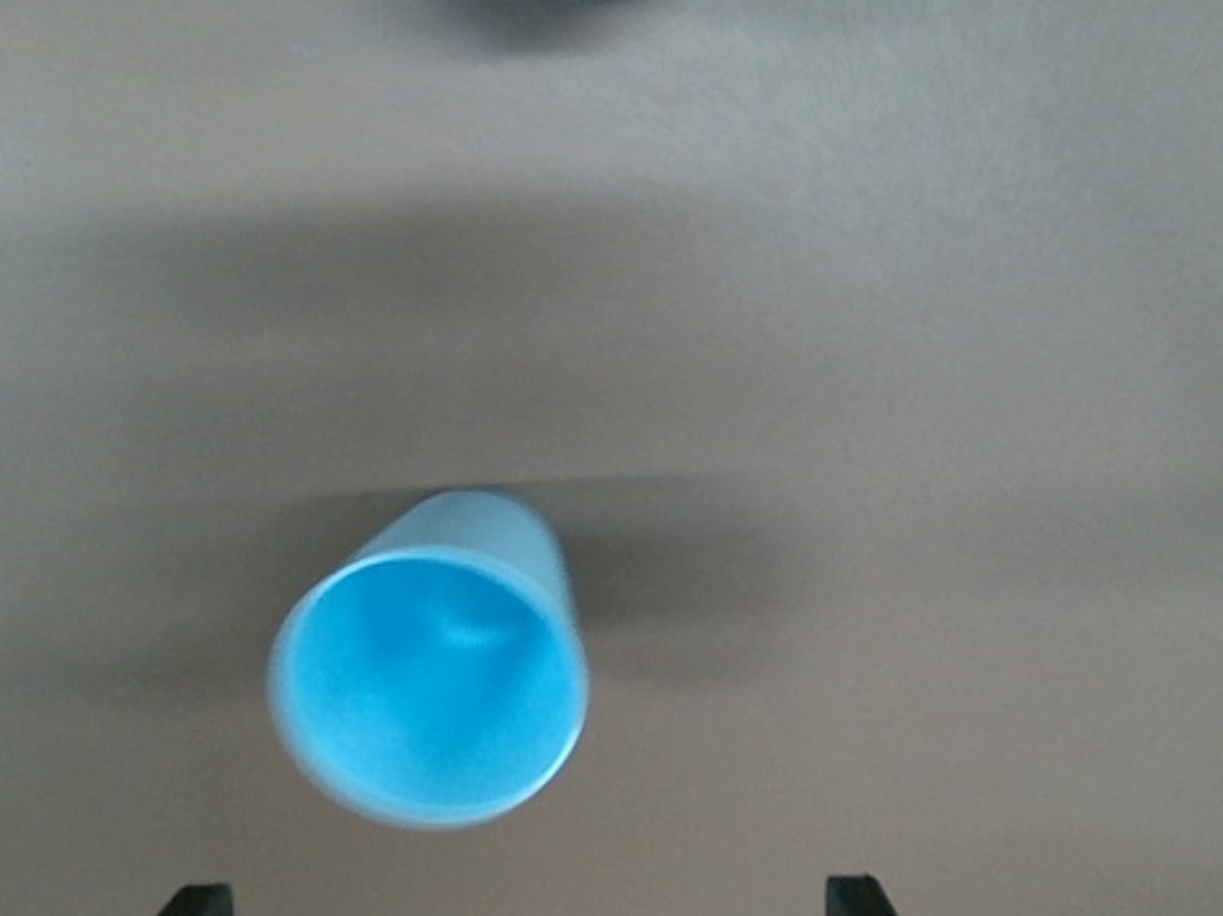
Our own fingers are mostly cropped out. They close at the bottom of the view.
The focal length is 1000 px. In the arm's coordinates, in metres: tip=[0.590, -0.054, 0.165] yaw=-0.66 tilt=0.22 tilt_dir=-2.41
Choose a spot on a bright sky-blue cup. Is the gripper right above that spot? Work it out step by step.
Bright sky-blue cup: pixel (425, 676)
Where the gripper would land: (571, 625)
Offset right in the picture ≈ -0.050 m
Offset up in the picture ≈ -0.037 m
Picture right, in the arm's axes = (cos(yaw), sin(yaw)) = (cos(-0.66), sin(-0.66)) = (0.790, -0.613)
Picture up, in the arm's axes = (-sin(yaw), cos(yaw)) = (0.613, 0.790)
Move = offset right × picture right + offset up × picture up = -0.050 × (0.790, -0.613) + (-0.037) × (0.613, 0.790) = (-0.062, 0.001) m
Target = tip + move = (0.590, -0.054) + (-0.062, 0.001) = (0.528, -0.053) m
Length of the move = √((-0.062)² + 0.001²) = 0.062 m
Lined up (within 0.02 m)? 0.062 ≥ 0.02, so no
